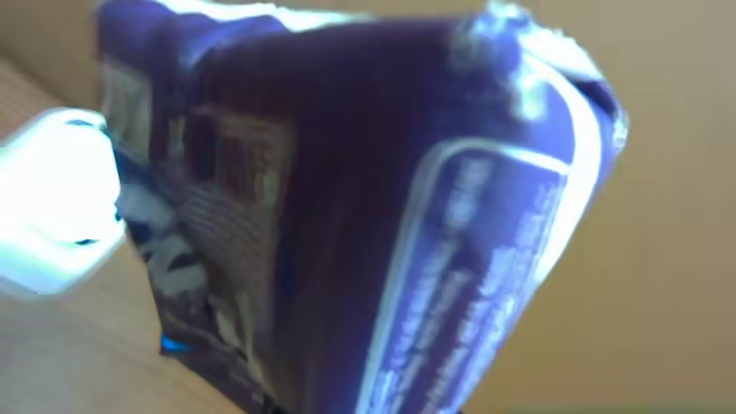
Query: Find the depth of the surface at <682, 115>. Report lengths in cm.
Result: 30.7
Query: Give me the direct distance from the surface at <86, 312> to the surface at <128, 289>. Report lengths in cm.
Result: 3.8
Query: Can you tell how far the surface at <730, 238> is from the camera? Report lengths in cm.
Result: 37.5
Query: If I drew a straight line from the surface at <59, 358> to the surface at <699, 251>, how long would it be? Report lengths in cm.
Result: 60.7
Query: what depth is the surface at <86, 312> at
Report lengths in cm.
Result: 31.7
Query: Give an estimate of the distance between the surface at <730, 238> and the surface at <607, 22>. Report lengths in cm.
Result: 27.4
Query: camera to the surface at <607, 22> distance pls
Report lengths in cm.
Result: 27.4
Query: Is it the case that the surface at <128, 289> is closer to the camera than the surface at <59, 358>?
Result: no
